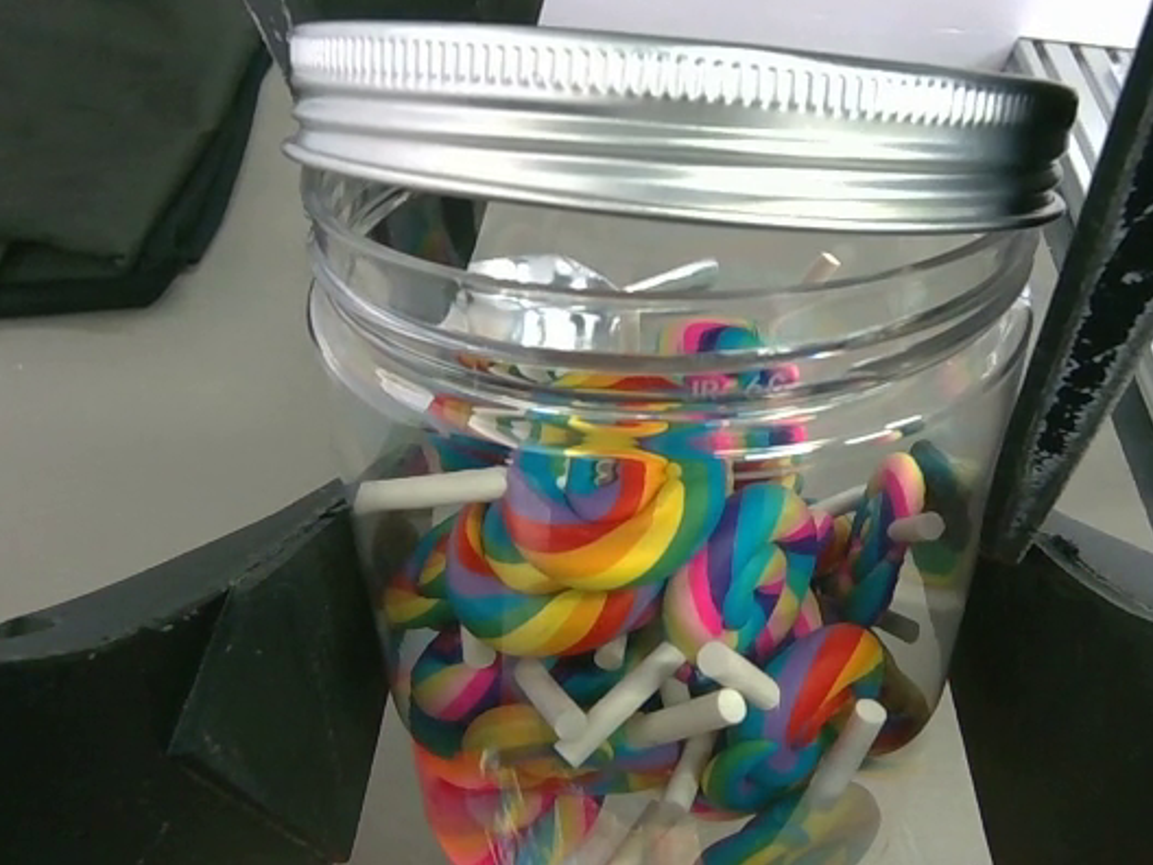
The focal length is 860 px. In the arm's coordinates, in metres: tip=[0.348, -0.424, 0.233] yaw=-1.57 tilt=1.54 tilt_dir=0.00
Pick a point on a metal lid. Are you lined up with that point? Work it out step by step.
Metal lid: at (610, 123)
Spot straight below the gripper: (621, 762)
Offset right in the picture ≈ -0.011 m
Offset up in the picture ≈ -0.027 m, after correcting for the viewing angle (in raw pixels, the point is above the landing spot)
Picture right, in the arm's axes = (cos(yaw), sin(yaw)) = (cos(-1.57), sin(-1.57)) = (0.001, -1.000)
Picture up, in the arm's axes = (-sin(yaw), cos(yaw)) = (1.000, 0.001)
Move = offset right · picture right + offset up · picture up = -0.011 · (0.001, -1.000) + (-0.027) · (1.000, 0.001) = (-0.027, 0.011) m
New position = tip + move = (0.348, -0.424) + (-0.027, 0.011) = (0.321, -0.413) m
Length of the move = √((-0.027)² + 0.011²) = 0.029 m
Lined up (within 0.02 m)? 0.029 ≥ 0.02, so no
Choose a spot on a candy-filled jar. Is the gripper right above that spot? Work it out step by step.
Candy-filled jar: at (678, 389)
Spot straight below the gripper: (621, 762)
Offset right in the picture ≈ -0.005 m, after correcting for the viewing angle (in raw pixels, the point is right of the landing spot)
Offset up in the picture ≈ -0.034 m, after correcting for the viewing angle (in raw pixels, the point is above the landing spot)
Picture right, in the arm's axes = (cos(yaw), sin(yaw)) = (cos(-1.57), sin(-1.57)) = (0.001, -1.000)
Picture up, in the arm's axes = (-sin(yaw), cos(yaw)) = (1.000, 0.001)
Move = offset right · picture right + offset up · picture up = -0.005 · (0.001, -1.000) + (-0.034) · (1.000, 0.001) = (-0.034, 0.005) m
New position = tip + move = (0.348, -0.424) + (-0.034, 0.005) = (0.314, -0.419) m
Length of the move = √((-0.034)² + 0.005²) = 0.034 m
Lined up (within 0.02 m)? 0.034 ≥ 0.02, so no
